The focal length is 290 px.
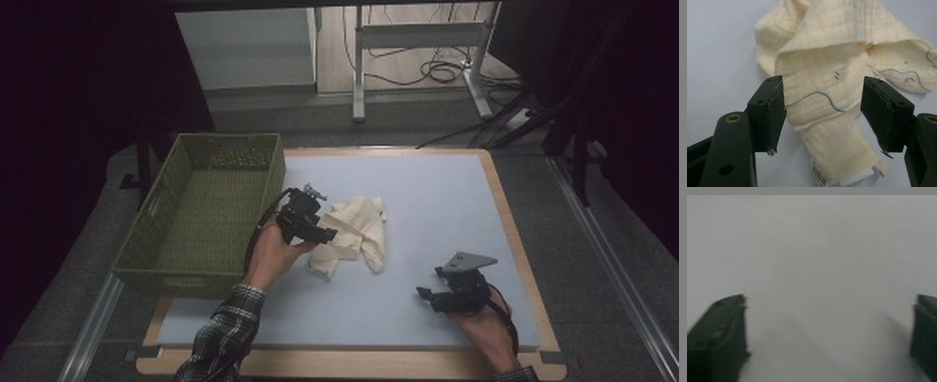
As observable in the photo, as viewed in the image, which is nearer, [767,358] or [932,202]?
[767,358]

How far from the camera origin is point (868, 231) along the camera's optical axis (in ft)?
0.485

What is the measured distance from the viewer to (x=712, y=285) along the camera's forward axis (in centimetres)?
13.3

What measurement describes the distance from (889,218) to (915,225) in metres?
0.013

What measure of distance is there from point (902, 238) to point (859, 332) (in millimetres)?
54

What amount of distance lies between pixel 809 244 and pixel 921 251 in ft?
0.177

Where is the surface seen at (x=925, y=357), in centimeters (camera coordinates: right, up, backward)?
(3.5, -2.1, -9.1)

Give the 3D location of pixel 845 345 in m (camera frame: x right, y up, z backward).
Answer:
(0.014, -0.024, -0.121)

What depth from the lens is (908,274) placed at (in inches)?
5.34

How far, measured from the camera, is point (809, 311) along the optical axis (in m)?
0.127

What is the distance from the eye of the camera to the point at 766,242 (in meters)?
0.145

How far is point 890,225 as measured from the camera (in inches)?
5.87

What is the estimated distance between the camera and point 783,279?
13.5 centimetres

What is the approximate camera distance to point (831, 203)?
157 mm

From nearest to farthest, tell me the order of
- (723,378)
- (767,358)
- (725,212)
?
1. (723,378)
2. (767,358)
3. (725,212)

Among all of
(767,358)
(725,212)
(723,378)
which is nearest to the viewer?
(723,378)

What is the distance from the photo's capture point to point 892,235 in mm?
146

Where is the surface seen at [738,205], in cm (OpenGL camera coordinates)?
(-4.0, 4.5, -15.7)

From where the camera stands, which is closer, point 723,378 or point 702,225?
point 723,378

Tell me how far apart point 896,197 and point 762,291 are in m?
0.088

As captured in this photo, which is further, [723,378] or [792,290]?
[792,290]

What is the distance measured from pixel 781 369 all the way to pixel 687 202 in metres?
0.106

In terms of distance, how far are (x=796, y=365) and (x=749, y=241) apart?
0.067m
